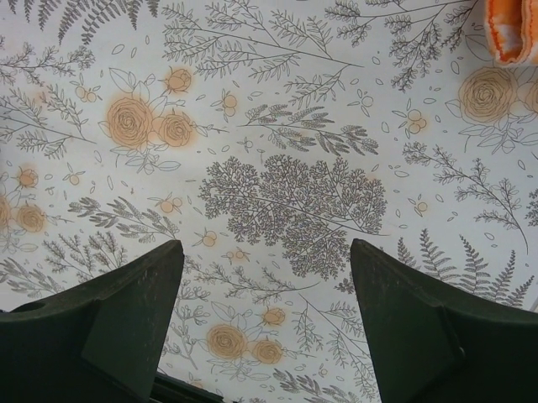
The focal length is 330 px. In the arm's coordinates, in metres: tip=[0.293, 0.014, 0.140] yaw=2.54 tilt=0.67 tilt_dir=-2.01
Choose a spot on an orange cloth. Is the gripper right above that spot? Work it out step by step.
Orange cloth: at (510, 18)
Where the gripper would land: (287, 195)
Gap right in the picture ≈ 0.132 m
Gap up in the picture ≈ 0.116 m
Picture right, in the arm's axes = (cos(yaw), sin(yaw)) = (cos(2.54), sin(2.54)) = (-0.824, 0.566)
Picture up, in the arm's axes = (-sin(yaw), cos(yaw)) = (-0.566, -0.824)
Move = gap right · picture right + gap up · picture up = 0.132 · (-0.824, 0.566) + 0.116 · (-0.566, -0.824) = (-0.174, -0.021) m
Target = tip + move = (0.293, 0.014) + (-0.174, -0.021) = (0.119, -0.007) m
Distance to move = √((-0.174)² + (-0.021)²) = 0.175 m
Lined up (within 0.02 m)? 0.175 ≥ 0.02, so no
